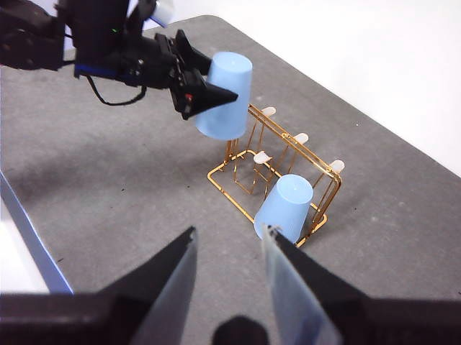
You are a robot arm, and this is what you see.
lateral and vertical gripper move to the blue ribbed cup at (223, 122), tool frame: 1.8 cm left, 3.5 cm down
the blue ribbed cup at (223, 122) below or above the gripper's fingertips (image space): above
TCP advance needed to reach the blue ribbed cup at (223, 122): 36.4 cm
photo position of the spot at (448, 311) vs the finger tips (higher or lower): lower
